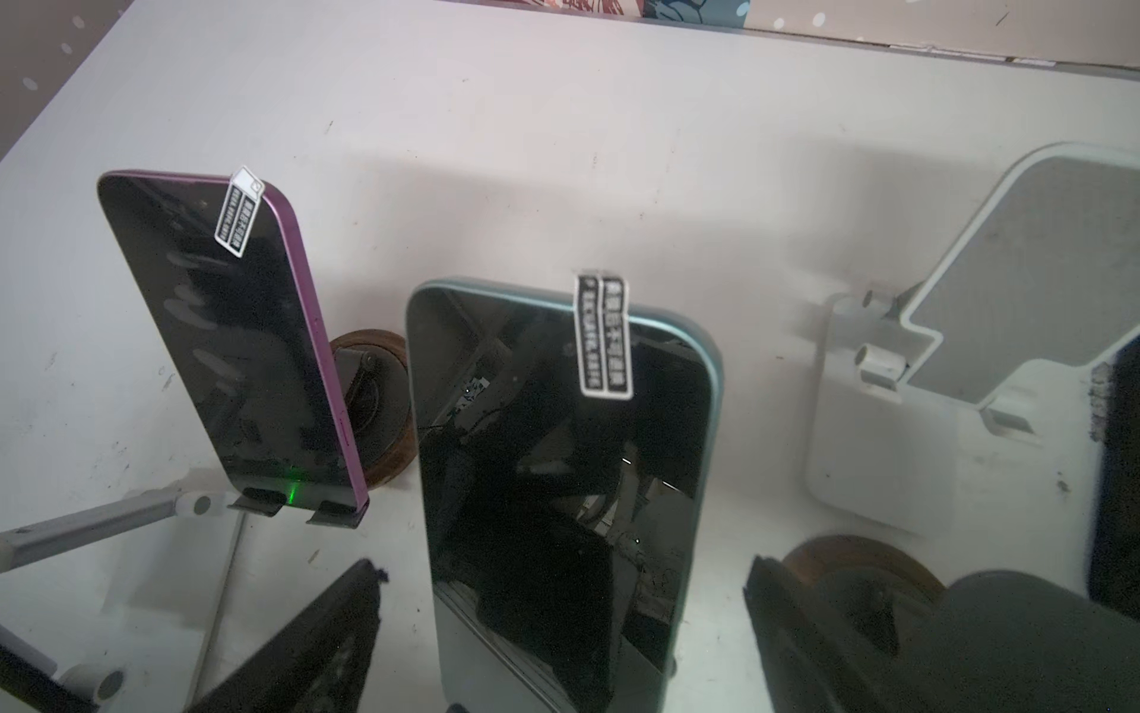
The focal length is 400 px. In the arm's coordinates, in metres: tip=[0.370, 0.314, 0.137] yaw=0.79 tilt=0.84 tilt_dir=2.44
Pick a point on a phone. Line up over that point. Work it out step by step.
Phone: at (235, 313)
Where the gripper would land: (574, 571)
Offset right in the image ≈ -0.129 m
Offset up in the image ≈ 0.079 m
Image right, in the arm's axes = (cos(yaw), sin(yaw)) = (cos(0.79), sin(0.79)) = (0.704, 0.710)
Image up, in the arm's axes = (-sin(yaw), cos(yaw)) = (-0.710, 0.704)
Move = offset right × image right + offset up × image up = -0.129 × (0.704, 0.710) + 0.079 × (-0.710, 0.704) = (-0.147, -0.036) m
Goal = tip + move = (0.370, 0.314) + (-0.147, -0.036) = (0.223, 0.278) m
Distance to move = √((-0.147)² + (-0.036)²) = 0.151 m
Lined up before the move (within 0.02 m)? 0.151 ≥ 0.02, so no
